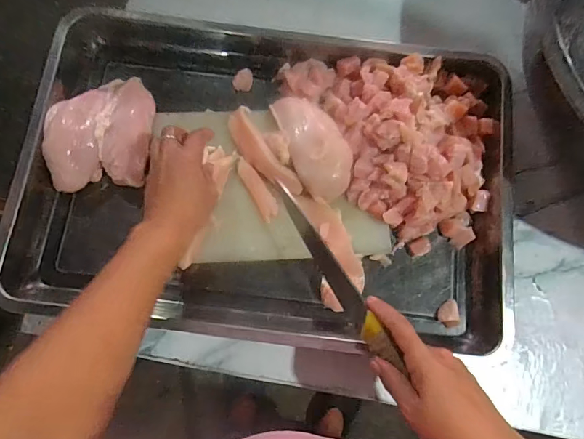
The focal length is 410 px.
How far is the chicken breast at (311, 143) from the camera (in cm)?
51.1
